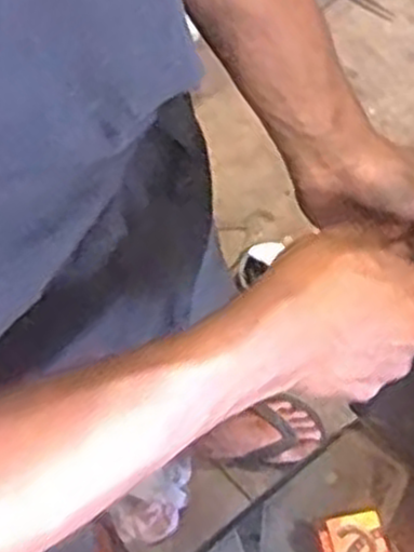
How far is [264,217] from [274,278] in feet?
3.959

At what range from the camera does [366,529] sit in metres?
1.021

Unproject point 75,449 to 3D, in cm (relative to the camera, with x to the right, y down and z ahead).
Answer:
(-5.0, 6.6, 32.5)

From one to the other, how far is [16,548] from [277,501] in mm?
784

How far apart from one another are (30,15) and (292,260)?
0.668ft

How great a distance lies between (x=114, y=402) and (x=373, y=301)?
14.9 cm

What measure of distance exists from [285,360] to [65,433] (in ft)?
0.378

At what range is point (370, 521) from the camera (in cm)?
102.7

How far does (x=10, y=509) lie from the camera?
0.307 meters

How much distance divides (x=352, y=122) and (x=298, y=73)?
5.2 cm

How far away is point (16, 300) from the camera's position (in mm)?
321

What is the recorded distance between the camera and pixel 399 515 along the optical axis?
1.034m

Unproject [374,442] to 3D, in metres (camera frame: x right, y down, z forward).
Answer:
(0.217, 0.215, 1.084)

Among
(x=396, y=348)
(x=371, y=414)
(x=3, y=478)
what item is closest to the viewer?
(x=3, y=478)

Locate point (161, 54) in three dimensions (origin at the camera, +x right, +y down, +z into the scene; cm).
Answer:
(-1.6, -7.7, 29.4)

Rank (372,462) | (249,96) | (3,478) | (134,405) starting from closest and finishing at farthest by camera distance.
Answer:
(3,478) → (134,405) → (249,96) → (372,462)

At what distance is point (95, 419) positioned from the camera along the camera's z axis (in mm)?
334

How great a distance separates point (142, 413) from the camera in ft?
1.129

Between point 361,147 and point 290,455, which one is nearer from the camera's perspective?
point 361,147

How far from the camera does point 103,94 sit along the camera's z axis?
293mm

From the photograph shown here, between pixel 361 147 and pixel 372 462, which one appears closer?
pixel 361 147

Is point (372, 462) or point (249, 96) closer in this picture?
point (249, 96)

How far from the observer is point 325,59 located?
0.478 metres
